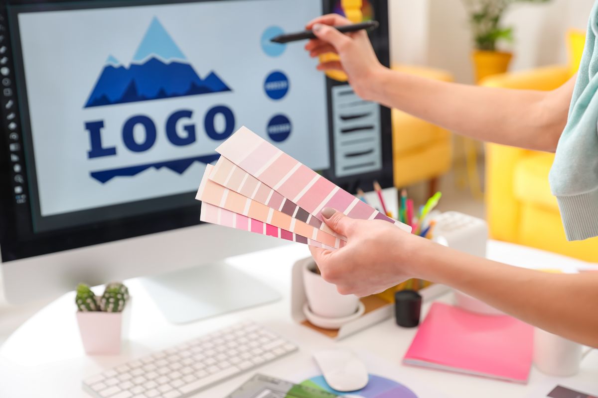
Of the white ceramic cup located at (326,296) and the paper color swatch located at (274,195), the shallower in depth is the paper color swatch.
